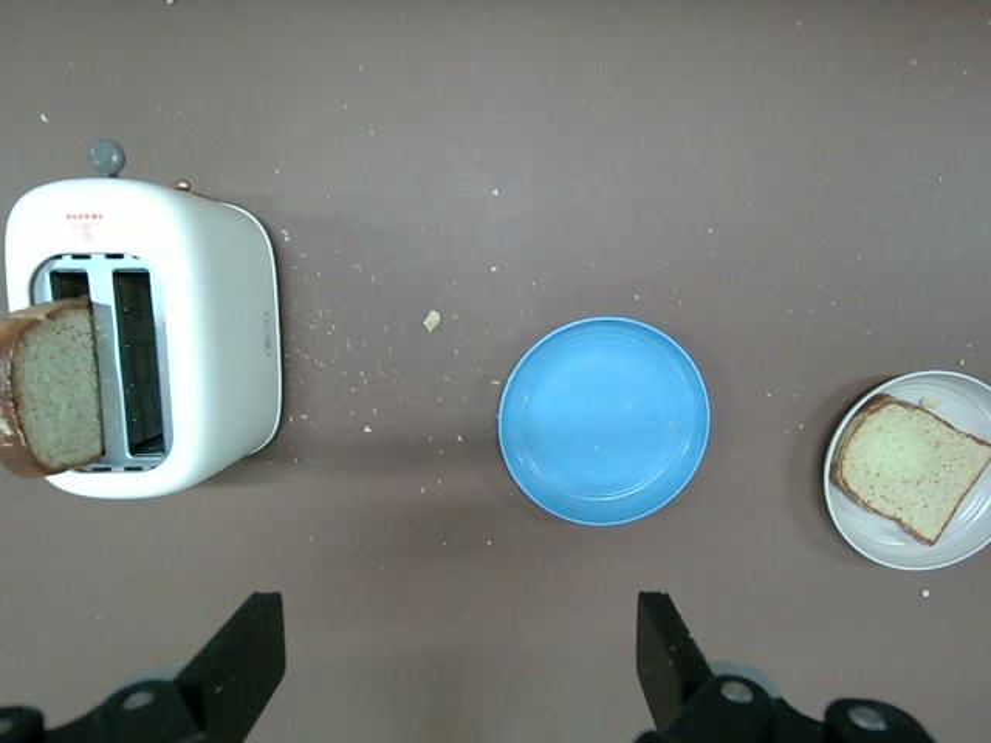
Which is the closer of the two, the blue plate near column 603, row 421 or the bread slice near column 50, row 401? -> the bread slice
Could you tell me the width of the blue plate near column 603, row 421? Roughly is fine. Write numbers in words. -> twenty centimetres
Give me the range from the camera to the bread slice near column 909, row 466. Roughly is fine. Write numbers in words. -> fifty-eight centimetres
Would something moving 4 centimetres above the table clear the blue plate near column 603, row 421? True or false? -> true
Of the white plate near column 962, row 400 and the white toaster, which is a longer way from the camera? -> the white plate
